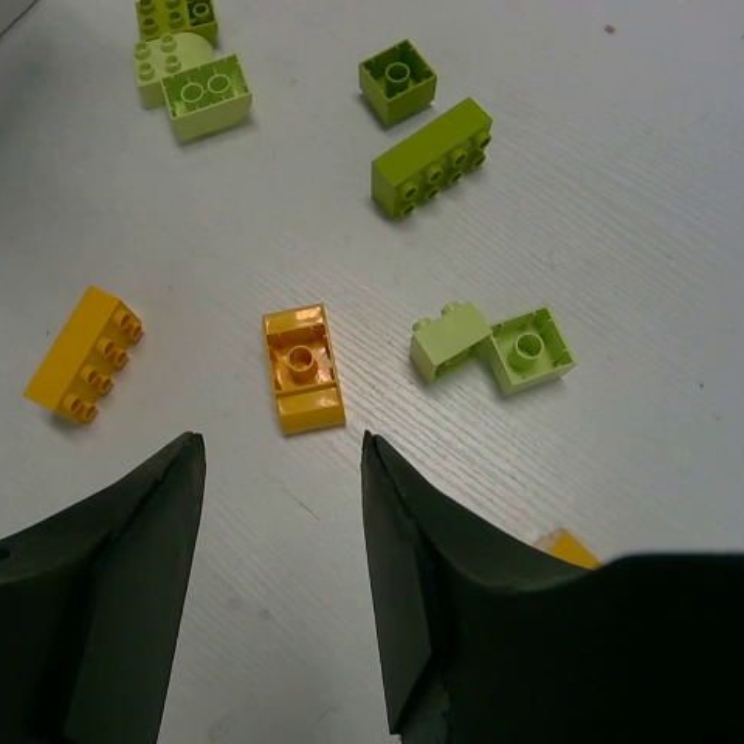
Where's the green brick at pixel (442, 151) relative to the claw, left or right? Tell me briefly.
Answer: Right!
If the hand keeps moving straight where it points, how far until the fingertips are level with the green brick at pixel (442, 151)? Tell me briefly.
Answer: Approx. 20.2 cm.
